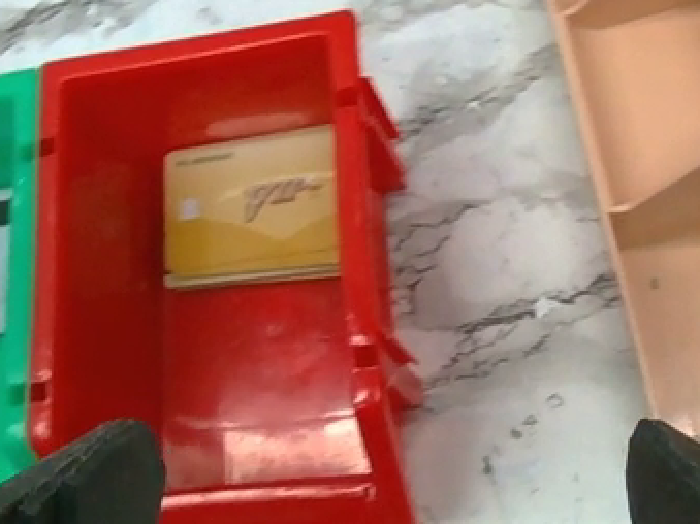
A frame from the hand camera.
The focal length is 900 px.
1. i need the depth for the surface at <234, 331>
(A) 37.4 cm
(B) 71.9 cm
A
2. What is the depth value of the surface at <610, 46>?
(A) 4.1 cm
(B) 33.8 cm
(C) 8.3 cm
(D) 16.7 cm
B
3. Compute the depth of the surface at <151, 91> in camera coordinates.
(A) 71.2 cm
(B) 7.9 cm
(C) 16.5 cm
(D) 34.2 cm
D
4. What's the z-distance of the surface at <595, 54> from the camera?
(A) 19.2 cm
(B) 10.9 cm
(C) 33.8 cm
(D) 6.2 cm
C
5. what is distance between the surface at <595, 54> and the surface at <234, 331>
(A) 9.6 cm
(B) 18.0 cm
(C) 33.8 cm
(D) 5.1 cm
B
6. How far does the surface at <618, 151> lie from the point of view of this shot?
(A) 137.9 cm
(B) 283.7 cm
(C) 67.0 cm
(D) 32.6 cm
D
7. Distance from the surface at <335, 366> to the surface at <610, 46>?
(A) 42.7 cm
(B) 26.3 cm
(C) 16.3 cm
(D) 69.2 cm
C
